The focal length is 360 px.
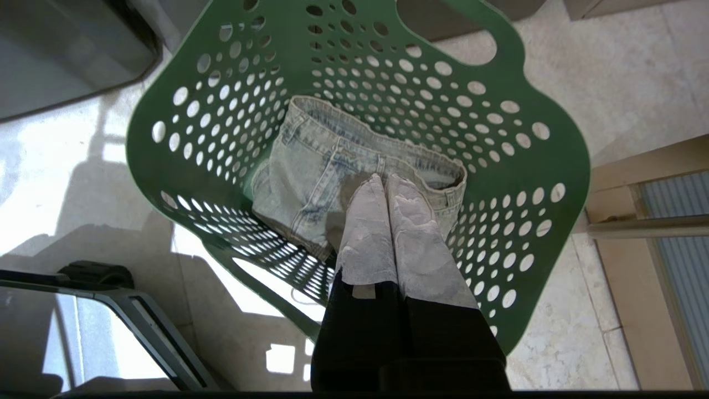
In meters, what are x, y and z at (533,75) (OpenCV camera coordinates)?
(0.340, -0.245, 0.693)

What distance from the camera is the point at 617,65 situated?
715 millimetres

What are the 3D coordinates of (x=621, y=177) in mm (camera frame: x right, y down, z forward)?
(424, -40, 575)

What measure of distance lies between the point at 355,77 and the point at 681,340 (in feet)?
2.064

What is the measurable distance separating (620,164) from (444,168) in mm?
283

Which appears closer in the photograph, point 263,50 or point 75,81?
point 263,50

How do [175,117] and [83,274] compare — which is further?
[83,274]

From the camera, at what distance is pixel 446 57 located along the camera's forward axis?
36.2 centimetres

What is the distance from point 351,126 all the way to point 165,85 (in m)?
0.298

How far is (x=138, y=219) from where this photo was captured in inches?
22.95

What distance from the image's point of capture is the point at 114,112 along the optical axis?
600mm

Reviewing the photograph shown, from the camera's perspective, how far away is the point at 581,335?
64.6 cm

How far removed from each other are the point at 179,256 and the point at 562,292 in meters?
0.672

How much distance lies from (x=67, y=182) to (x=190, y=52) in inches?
16.47

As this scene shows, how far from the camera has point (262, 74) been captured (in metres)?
0.463

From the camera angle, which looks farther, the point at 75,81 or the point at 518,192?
the point at 75,81

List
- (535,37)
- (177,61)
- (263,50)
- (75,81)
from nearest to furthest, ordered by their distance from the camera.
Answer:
(177,61) < (263,50) < (75,81) < (535,37)

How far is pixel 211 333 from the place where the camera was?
1.888 ft

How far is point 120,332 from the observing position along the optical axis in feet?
1.105

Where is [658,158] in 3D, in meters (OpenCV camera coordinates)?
(0.427, -0.062, 0.508)

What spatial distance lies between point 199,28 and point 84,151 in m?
0.412

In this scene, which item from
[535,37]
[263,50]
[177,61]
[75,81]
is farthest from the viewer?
[535,37]

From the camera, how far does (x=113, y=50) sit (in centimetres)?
52.4
